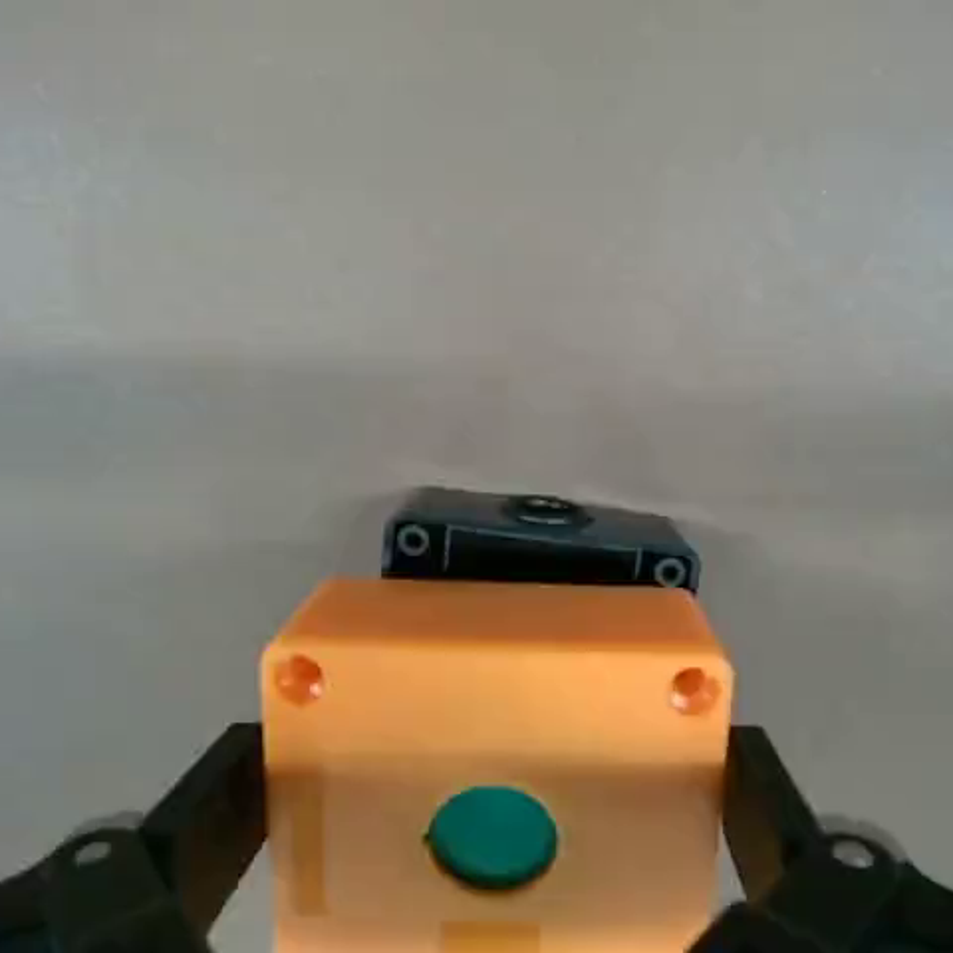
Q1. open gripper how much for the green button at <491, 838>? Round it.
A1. 2 cm

